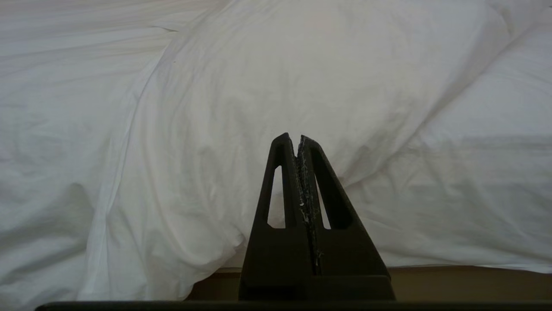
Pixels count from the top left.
* **pixel column 397, row 277 depth (from camera):** 0.444 m.
* **farther item, pixel column 510, row 230 vs pixel column 247, row 117:** Pixel column 510, row 230.
* **pixel column 82, row 52 depth value:** 0.455 m.
* **distance from camera to pixel column 128, row 121:** 0.333 m.
* **depth of pixel column 211, row 162:** 0.290 m.
* **point-to-point distance pixel column 510, row 230–pixel column 247, row 117:** 0.394 m.
